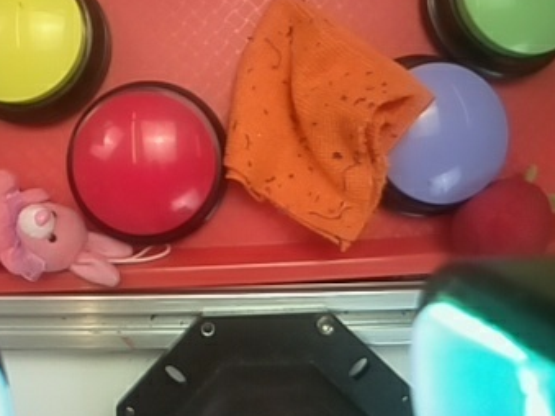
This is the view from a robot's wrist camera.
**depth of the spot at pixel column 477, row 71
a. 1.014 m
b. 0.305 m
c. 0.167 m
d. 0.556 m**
b.

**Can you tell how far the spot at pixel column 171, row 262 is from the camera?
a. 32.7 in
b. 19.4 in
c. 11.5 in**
c.

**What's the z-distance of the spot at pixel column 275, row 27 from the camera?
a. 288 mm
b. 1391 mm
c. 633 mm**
a.

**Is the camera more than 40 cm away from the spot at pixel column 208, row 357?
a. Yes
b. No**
b.

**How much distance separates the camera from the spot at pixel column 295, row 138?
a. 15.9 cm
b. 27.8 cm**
b.

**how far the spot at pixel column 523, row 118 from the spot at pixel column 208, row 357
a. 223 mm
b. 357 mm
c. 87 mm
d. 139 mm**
a.

